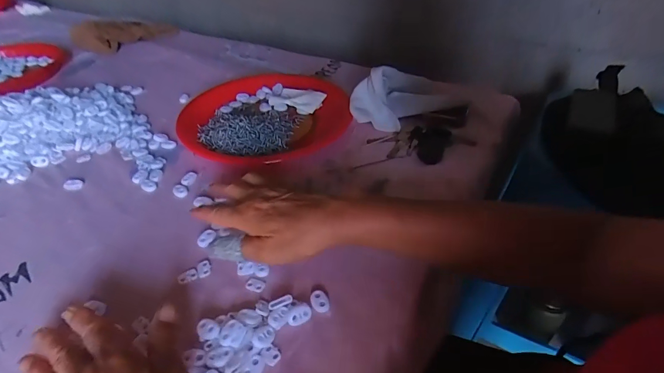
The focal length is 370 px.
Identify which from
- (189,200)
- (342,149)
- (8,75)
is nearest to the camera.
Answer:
(189,200)

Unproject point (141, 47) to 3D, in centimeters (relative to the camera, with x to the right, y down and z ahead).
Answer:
(-41.0, -29.9, 80.8)

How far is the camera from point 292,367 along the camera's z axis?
0.30 m

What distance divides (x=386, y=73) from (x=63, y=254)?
456mm

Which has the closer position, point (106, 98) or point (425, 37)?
point (106, 98)

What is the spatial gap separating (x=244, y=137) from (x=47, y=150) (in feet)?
0.92

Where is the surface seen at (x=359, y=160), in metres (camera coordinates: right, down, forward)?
(0.037, -0.034, 0.503)

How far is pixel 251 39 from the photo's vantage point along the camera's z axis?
1428 mm

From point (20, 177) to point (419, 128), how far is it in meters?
0.55

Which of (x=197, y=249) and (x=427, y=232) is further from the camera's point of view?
(x=197, y=249)

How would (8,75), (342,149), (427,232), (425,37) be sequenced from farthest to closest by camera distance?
(425,37) > (8,75) > (342,149) > (427,232)

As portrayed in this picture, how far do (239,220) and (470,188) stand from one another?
0.29m

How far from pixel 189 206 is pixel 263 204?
0.14 meters

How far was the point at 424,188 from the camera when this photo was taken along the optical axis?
0.46m

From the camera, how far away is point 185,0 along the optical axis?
4.236ft

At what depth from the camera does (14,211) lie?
0.45 m

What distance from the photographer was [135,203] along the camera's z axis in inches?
17.89

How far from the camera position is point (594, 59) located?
2.553 ft

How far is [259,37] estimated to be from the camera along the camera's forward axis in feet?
4.56

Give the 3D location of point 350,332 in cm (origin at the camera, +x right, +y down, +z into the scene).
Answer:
(1.6, 12.6, 32.2)

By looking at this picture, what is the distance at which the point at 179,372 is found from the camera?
0.849 feet

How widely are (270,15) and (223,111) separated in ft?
2.51

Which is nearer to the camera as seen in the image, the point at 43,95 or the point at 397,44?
the point at 43,95
